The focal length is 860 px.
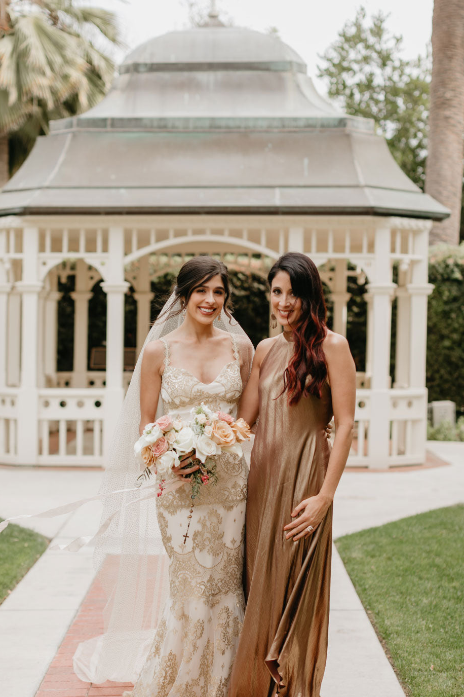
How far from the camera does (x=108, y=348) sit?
10.5 meters

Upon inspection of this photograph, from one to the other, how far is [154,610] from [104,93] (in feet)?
57.5

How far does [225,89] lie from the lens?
453 inches

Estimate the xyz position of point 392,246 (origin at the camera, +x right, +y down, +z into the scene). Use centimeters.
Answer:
(208, -132, 1109)

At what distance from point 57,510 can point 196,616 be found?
0.85 meters

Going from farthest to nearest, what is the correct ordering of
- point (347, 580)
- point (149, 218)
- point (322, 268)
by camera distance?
point (322, 268), point (149, 218), point (347, 580)

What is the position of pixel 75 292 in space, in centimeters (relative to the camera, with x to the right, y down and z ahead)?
(-244, -88, 1339)

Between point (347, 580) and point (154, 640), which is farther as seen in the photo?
point (347, 580)

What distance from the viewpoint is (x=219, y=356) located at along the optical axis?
12.4 ft

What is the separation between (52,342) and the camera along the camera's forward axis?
43.3 feet

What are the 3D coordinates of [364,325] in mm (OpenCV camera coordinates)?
(2313, -398, 14983)

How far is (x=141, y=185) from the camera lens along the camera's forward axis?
10357 mm

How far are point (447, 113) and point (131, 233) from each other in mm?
7226

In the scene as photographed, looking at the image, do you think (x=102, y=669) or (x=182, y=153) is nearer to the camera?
(x=102, y=669)

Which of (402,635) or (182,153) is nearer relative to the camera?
(402,635)

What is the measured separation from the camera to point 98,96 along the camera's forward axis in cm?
1959

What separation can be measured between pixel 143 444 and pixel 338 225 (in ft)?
23.7

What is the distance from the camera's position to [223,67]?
38.1ft

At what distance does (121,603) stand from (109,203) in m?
6.67

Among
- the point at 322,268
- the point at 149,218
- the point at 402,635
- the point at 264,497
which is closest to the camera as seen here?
the point at 264,497

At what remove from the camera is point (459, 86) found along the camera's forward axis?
1517cm

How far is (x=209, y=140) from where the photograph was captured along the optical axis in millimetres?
10900

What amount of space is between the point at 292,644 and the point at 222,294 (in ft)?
4.84
